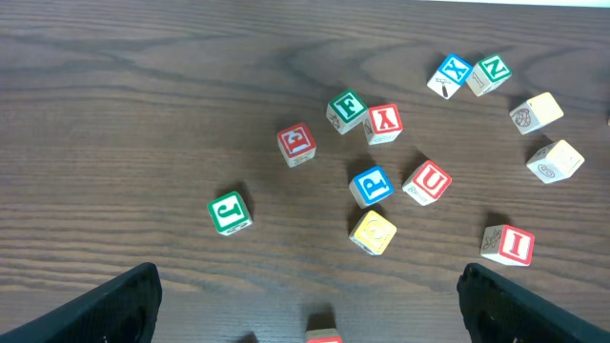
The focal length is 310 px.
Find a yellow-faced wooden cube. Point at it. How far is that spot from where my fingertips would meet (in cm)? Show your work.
Where the fingertips would meet: pixel (304, 281), depth ~ 9.5 cm
Yellow-faced wooden cube: pixel (374, 232), depth ~ 28.3 cm
Ahead = object depth - fingertip depth = 28.3 - 9.5 = 18.8 cm
Right of the fingertips ~ 6.2 cm
Down from the fingertips ~ 2.1 cm
Total distance = sqrt(ahead**2 + right**2 + down**2) = sqrt(18.8**2 + 6.2**2 + 2.1**2) = 19.9 cm
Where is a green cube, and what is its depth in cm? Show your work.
Position in the image: (227, 209)
Edges: (221, 197), (238, 231)
Size in pixels = sqrt((238 - 221)**2 + (231 - 197)**2) = 38 px
Actual size ~ 3.4 cm
Distance = focal length * actual size / size in pixels = 310 * 3.4 / 38 = 27.7 cm
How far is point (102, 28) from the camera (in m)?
0.367
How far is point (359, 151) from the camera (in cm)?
33.7
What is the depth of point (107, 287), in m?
0.077
